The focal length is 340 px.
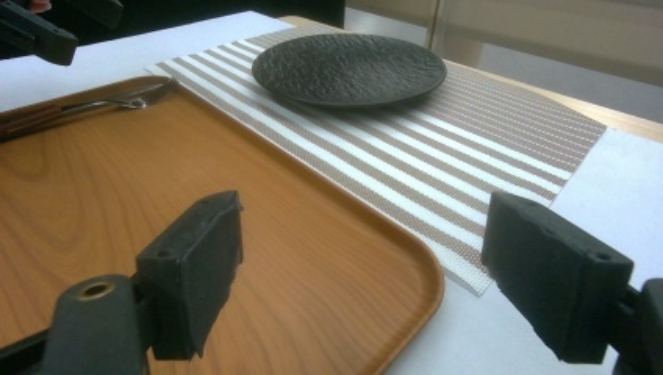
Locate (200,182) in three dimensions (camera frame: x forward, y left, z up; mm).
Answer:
(246, 94, 4)

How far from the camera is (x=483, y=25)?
155.6 cm

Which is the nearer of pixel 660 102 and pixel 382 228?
pixel 382 228

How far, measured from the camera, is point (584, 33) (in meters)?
1.26

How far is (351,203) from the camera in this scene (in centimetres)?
22.0

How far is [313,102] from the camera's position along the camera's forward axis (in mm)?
308

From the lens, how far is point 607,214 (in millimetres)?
229

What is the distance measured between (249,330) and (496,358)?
0.12 m

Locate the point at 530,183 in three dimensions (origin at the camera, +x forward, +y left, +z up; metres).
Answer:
(0.253, -0.150, 0.003)

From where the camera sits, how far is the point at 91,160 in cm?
26.5

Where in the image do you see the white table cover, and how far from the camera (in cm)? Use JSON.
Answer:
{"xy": [485, 344], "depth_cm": 16.0}

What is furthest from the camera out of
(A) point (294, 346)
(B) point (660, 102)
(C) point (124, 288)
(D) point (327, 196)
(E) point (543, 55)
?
(E) point (543, 55)

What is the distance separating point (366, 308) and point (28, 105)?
0.36 meters

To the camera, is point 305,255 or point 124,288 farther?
point 305,255

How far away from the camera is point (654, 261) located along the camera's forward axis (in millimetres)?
200

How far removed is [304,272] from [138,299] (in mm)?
127

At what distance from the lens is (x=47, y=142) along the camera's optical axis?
0.28 m

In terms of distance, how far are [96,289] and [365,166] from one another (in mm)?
218
